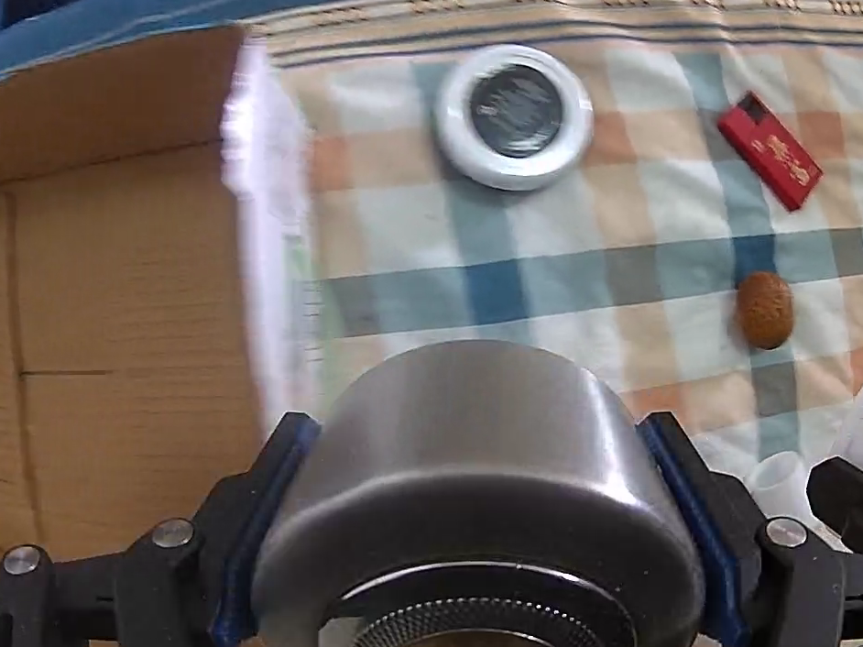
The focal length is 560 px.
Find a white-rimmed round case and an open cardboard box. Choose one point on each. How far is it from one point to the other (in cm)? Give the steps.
White-rimmed round case: at (514, 116), depth ~ 27.5 cm
Open cardboard box: at (15, 290), depth ~ 25.3 cm
Difference across the image ~ 30.7 cm
Depth difference = 27.5 - 25.3 = 2.2 cm
Distance = sqrt(difference across the image**2 + depth difference**2) = sqrt(30.7**2 + 2.2**2) = 30.8 cm
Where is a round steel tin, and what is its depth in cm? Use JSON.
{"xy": [473, 529], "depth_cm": 6.8}
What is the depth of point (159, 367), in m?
0.256
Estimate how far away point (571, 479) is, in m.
0.070
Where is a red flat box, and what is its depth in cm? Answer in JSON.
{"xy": [770, 148], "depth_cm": 27.9}
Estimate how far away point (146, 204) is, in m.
0.262
